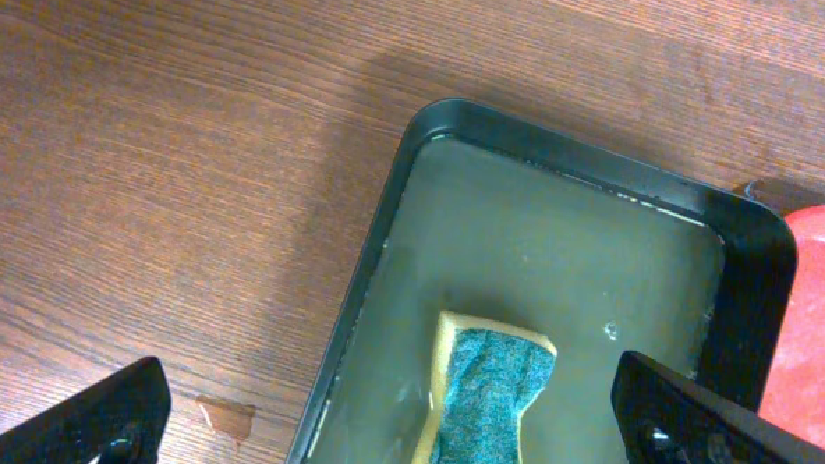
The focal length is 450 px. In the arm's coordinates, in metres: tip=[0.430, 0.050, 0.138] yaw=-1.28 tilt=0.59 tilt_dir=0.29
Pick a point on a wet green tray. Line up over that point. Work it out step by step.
Wet green tray: at (407, 191)
Where the gripper would land: (392, 321)
Error right in the image ~ 0.008 m
Error up in the image ~ 0.069 m
Image right, in the arm's axes = (cos(yaw), sin(yaw)) = (cos(-1.28), sin(-1.28)) = (0.287, -0.958)
Image up, in the arm's axes = (-sin(yaw), cos(yaw)) = (0.958, 0.287)
Move = error right * image right + error up * image up = 0.008 * (0.287, -0.958) + 0.069 * (0.958, 0.287) = (0.068, 0.012) m
Goal = tip + move = (0.430, 0.050) + (0.068, 0.012) = (0.498, 0.062) m
Distance to move = sqrt(0.068**2 + 0.012**2) = 0.069 m
Already lined up (within 0.02 m)? 0.069 >= 0.02, so no
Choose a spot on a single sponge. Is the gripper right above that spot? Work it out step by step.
Single sponge: at (484, 388)
Where the gripper would land: (392, 321)
Error right in the image ~ 0.043 m
Error up in the image ~ -0.027 m
Image right, in the arm's axes = (cos(yaw), sin(yaw)) = (cos(-1.28), sin(-1.28)) = (0.287, -0.958)
Image up, in the arm's axes = (-sin(yaw), cos(yaw)) = (0.958, 0.287)
Move = error right * image right + error up * image up = 0.043 * (0.287, -0.958) + (-0.027) * (0.958, 0.287) = (-0.014, -0.049) m
Goal = tip + move = (0.430, 0.050) + (-0.014, -0.049) = (0.416, 0.001) m
Distance to move = sqrt((-0.014)**2 + (-0.049)**2) = 0.051 m
Lined up (within 0.02 m)? 0.051 >= 0.02, so no
